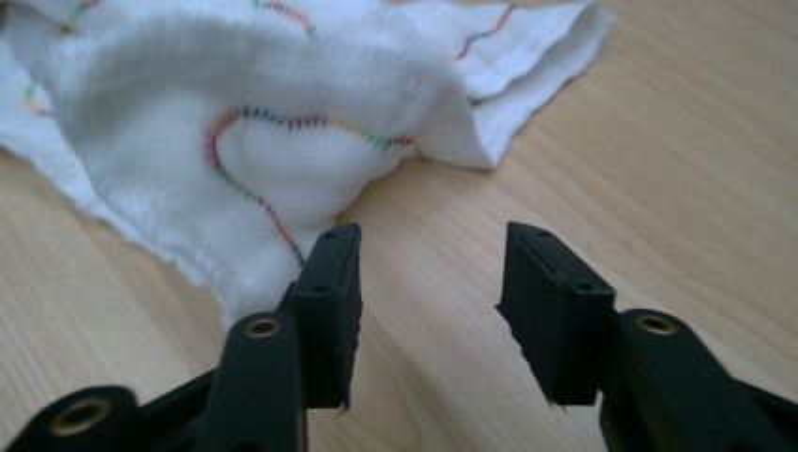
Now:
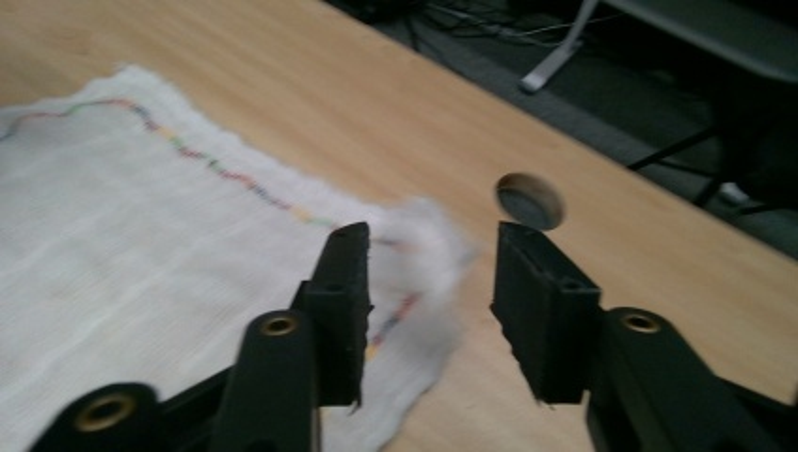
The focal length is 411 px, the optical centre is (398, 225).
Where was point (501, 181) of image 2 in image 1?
out of view
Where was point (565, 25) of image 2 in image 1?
out of view
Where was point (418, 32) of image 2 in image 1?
out of view
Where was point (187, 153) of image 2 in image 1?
out of view
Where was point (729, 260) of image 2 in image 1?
out of view
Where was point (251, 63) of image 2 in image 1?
out of view
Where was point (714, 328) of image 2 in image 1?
out of view
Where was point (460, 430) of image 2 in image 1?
[655, 52]
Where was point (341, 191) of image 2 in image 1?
out of view
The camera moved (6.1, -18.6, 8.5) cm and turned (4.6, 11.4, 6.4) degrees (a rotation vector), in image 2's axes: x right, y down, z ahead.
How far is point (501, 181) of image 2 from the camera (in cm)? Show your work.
Match in image 1: out of view, so can't triangulate
Depth by eye ≈ 28.7 cm
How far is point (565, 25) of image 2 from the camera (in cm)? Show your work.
Match in image 1: out of view, so can't triangulate
Depth by eye ≈ 181.2 cm
